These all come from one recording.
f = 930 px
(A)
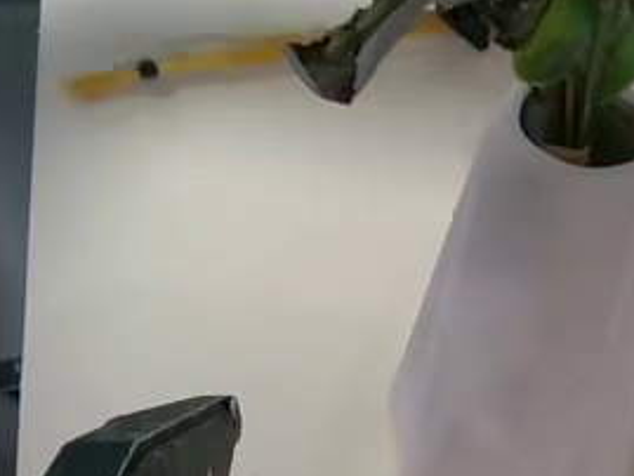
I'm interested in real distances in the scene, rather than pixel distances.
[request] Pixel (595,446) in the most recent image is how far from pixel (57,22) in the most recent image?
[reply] ~0.339 m
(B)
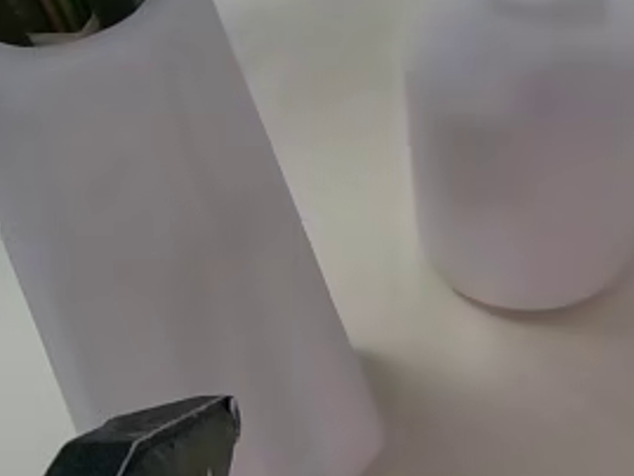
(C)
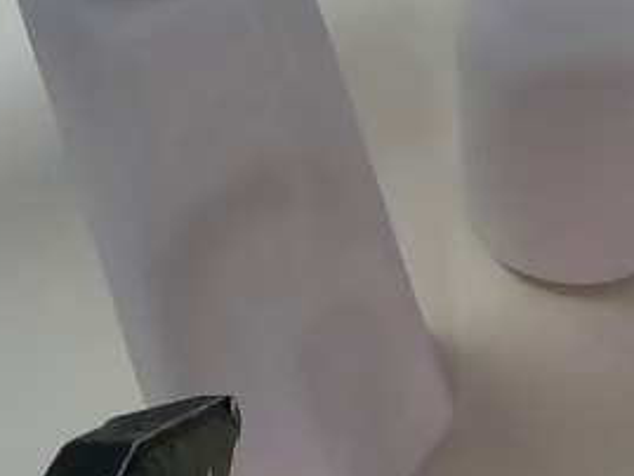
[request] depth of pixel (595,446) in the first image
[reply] 0.244 m, roughly.
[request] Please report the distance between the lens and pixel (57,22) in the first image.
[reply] Somewhere near 0.470 m.
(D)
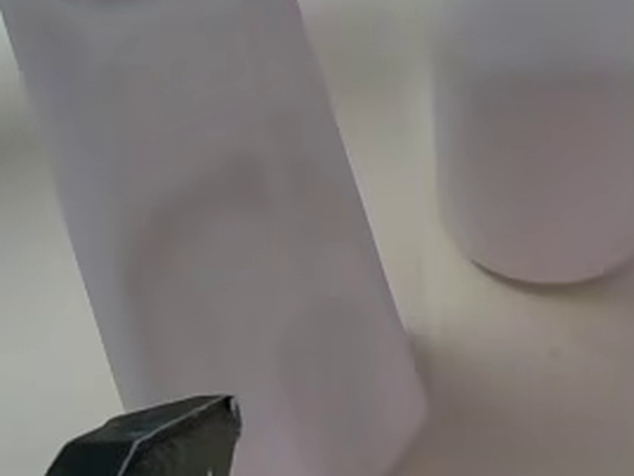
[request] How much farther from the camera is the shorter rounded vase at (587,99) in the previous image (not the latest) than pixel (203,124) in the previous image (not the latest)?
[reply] The shorter rounded vase at (587,99) in the previous image (not the latest) is farther by 0.075 m.
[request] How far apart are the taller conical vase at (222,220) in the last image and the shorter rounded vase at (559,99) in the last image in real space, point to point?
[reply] 0.107 m or so.
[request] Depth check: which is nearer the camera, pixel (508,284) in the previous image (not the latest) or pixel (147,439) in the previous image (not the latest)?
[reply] Pretty sure it's pixel (147,439) in the previous image (not the latest).
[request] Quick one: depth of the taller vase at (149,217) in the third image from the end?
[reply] Looks like 0.168 m.
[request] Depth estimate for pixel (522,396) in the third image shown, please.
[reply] About 0.252 m from the camera.
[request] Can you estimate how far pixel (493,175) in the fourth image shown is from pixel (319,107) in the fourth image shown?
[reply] Around 0.094 m, point to point.
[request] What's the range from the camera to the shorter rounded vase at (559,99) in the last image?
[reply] Looks like 0.234 m.
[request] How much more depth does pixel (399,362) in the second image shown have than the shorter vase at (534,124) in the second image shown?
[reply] Pixel (399,362) in the second image shown is farther by 0.042 m.
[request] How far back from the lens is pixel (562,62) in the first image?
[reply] Roughly 0.188 m from the viewpoint.
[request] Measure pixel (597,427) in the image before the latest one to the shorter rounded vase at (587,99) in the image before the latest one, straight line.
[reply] My estimate is 0.087 m.
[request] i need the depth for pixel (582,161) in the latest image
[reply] It's 0.245 m away.
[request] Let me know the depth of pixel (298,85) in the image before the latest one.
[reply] The camera is 0.163 m from pixel (298,85) in the image before the latest one.
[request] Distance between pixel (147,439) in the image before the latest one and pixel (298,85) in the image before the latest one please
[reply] I get 0.094 m.
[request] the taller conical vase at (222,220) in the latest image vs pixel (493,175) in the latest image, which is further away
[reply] Pixel (493,175) in the latest image is further.
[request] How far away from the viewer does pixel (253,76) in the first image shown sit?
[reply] That's 0.444 m.
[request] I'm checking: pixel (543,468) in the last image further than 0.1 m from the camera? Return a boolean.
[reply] true
